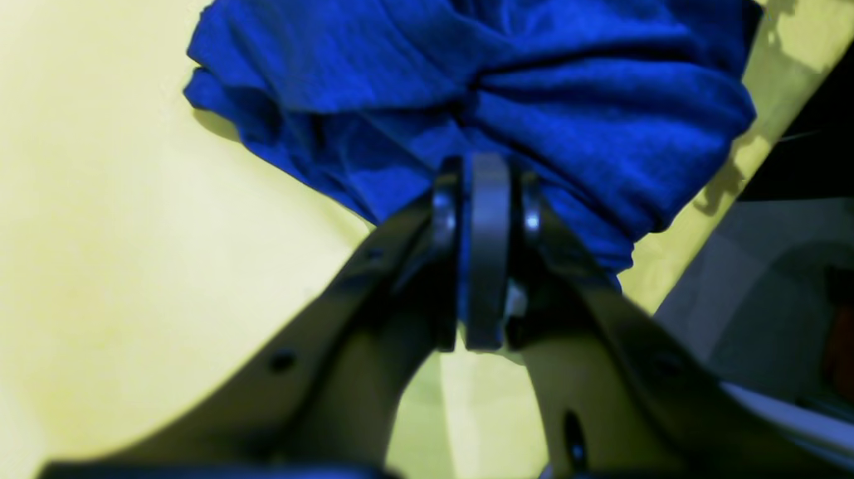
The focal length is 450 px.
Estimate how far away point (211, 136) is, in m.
0.180
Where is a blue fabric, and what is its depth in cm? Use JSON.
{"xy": [415, 40], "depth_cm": 14.5}
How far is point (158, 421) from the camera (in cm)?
17.0
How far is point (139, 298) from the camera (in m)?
0.170
